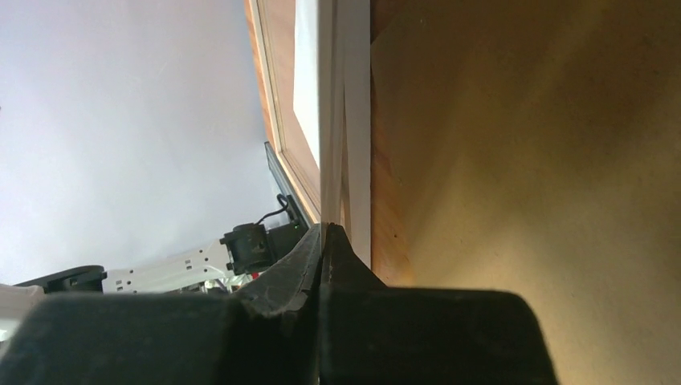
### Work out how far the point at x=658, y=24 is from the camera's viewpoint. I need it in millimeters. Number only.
85

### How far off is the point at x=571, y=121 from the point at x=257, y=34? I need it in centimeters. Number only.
53.6

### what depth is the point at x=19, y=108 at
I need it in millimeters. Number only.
639

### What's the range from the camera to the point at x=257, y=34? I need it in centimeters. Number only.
55.3

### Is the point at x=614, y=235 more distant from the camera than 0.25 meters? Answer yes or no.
No.

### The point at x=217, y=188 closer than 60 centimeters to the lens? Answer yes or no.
No.

